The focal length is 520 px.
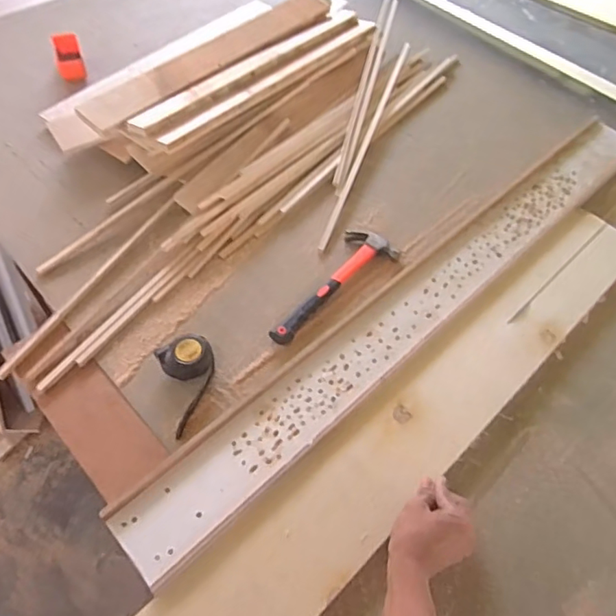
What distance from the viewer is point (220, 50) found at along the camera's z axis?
1016 millimetres

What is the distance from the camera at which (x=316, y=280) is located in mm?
831

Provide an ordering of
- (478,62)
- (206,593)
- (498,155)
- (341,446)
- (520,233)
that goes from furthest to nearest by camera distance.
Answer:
(478,62), (498,155), (520,233), (341,446), (206,593)

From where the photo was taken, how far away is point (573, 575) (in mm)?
613

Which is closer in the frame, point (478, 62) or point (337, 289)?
point (337, 289)

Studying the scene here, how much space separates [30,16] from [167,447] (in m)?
1.045

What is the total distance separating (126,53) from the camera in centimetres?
119.6

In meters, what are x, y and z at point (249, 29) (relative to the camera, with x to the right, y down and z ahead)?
(-0.122, -0.580, 1.071)

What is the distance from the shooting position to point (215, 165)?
924 millimetres

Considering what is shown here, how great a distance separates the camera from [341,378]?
0.722 m

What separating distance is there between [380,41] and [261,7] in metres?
0.289

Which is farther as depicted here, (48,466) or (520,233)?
(48,466)

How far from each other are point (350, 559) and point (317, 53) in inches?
37.35

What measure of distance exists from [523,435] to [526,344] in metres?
0.139

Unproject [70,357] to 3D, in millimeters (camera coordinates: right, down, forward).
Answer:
(-330, 69, 735)

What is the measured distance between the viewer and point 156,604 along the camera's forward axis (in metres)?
0.562

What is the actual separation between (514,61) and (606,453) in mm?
905

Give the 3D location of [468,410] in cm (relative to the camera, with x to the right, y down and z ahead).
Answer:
(22.0, 14.1, 70.9)

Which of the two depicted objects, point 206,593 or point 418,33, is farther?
point 418,33

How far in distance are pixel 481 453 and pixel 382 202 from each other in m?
0.470

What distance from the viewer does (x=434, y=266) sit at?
83.3 centimetres

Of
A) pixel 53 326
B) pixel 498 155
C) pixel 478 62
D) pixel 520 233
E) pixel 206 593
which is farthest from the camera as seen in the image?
pixel 478 62

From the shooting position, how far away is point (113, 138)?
931 millimetres
